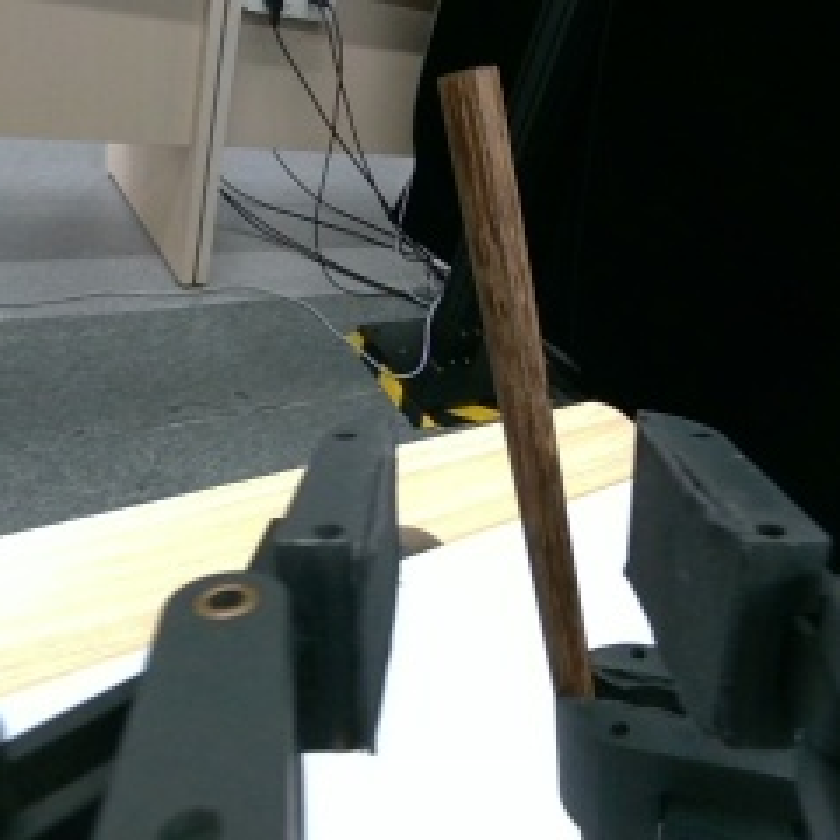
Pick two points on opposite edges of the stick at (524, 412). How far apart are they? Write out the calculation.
True size ≈ 9.2 cm
Edge pixels: (468, 72), (571, 694)
Size in the image = √((571 − 468)² + (694 − 72)²) = 630 px
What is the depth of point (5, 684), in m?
0.313
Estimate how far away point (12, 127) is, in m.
1.329
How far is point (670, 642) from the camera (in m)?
0.094
